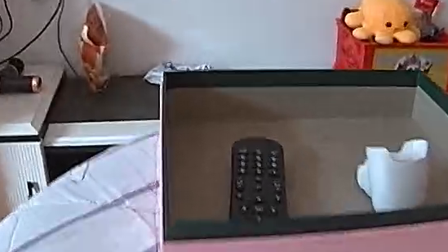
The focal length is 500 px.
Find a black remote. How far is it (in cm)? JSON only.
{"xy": [258, 191], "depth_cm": 38.1}
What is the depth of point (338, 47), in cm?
141.1
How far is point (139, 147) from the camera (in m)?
0.478
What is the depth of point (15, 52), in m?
1.404
